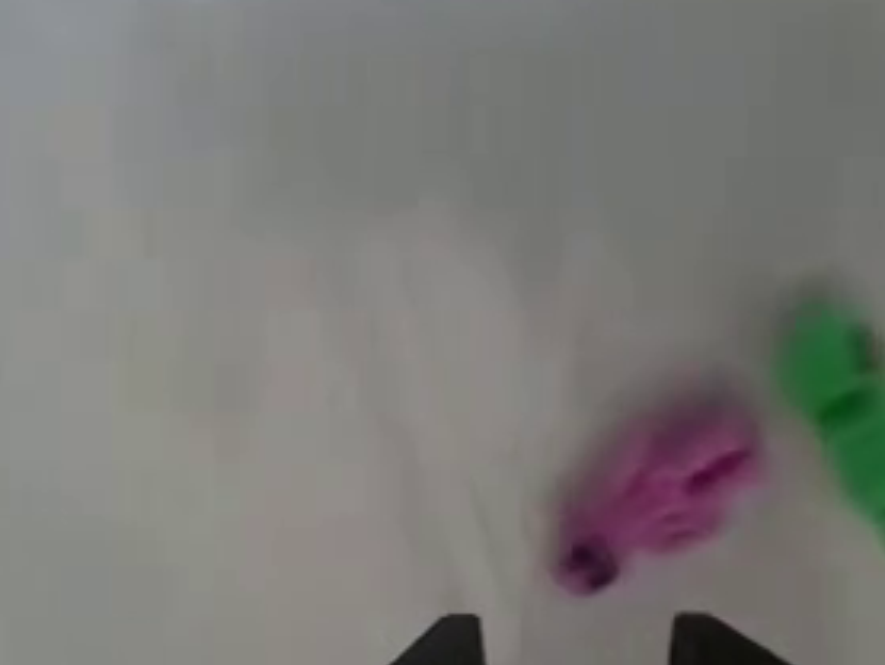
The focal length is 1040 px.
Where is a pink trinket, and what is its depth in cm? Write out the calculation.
Pixel: (656, 490)
Opposite edges: (557, 530), (762, 433)
Size in pixels = sqrt((762 - 557)^2 + (530 - 433)^2) = 227 px
Real size ≈ 2.8 cm
Distance = focal length * real size / size in pixels = 1040 * 2.8 / 227 = 12.8 cm
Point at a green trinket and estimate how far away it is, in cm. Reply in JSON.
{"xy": [873, 426], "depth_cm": 12.1}
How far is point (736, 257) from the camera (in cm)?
11.5
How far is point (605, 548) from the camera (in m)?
0.135
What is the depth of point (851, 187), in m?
0.110
